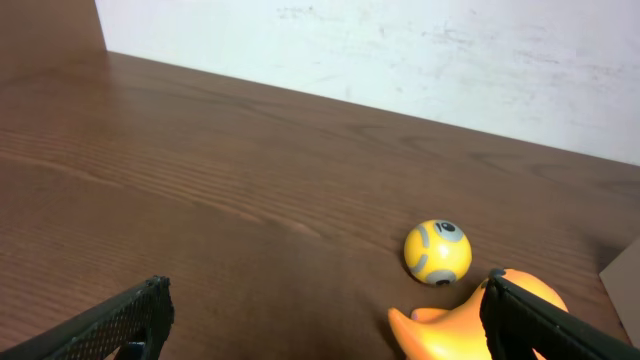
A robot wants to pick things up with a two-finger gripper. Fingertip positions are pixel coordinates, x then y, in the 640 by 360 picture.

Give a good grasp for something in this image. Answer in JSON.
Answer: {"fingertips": [[395, 235], [477, 280]]}

